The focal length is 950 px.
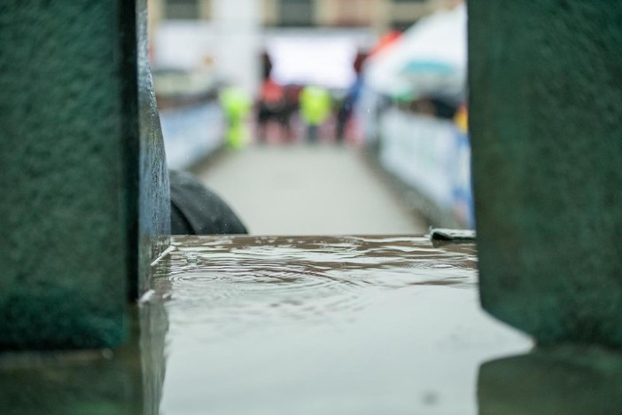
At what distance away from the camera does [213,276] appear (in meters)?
1.75

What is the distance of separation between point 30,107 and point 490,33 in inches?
26.4

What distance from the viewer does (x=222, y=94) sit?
85.4 ft

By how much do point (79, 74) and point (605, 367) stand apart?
32.0 inches

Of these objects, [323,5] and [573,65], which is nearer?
[573,65]

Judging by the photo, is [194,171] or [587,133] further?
[194,171]

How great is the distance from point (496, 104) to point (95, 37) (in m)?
0.58

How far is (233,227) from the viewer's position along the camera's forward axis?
2.90 metres

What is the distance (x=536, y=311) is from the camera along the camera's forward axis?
1.35 meters

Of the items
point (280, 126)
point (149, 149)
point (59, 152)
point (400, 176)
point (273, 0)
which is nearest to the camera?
point (59, 152)

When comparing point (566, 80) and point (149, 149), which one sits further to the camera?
point (149, 149)

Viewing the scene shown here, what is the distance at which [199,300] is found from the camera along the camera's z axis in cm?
155

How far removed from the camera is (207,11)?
35938 mm

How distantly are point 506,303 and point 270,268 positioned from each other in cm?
56

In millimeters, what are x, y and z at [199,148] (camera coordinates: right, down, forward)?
(-2107, -1116, 17969)

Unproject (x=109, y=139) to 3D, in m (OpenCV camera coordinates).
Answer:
(-0.28, -0.09, 1.31)

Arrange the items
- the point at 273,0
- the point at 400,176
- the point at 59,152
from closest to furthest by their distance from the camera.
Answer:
the point at 59,152, the point at 400,176, the point at 273,0

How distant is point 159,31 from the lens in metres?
35.6

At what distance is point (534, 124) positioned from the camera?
4.43 feet

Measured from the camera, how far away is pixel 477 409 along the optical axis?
1104mm

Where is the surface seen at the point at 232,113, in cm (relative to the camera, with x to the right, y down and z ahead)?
(-203, -242, 2452)

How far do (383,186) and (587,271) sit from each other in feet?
42.9

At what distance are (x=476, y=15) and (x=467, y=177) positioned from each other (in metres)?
7.34
